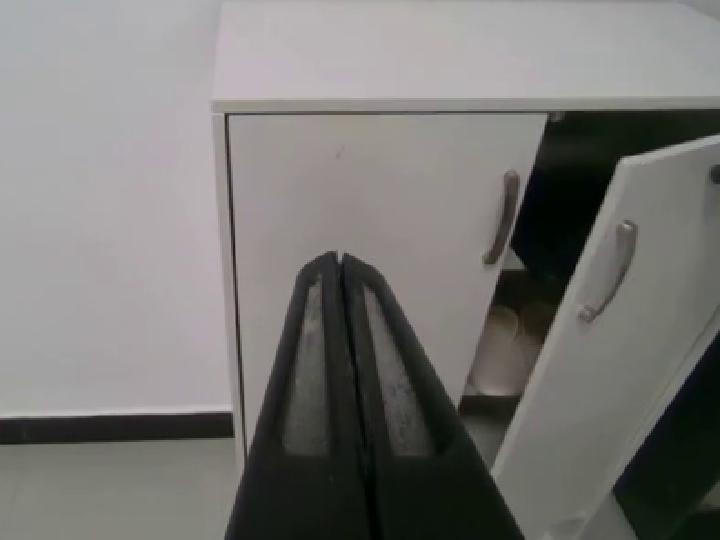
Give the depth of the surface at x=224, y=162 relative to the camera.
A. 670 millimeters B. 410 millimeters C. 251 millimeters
B.
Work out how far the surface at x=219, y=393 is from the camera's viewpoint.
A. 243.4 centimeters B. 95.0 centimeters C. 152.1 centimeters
B.
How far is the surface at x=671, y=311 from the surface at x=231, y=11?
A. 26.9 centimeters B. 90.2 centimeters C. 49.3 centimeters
C.
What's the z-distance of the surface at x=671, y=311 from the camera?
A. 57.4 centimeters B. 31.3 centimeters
A.
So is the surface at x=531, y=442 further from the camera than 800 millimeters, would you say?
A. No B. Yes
A.
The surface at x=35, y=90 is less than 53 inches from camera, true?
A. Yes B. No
A.
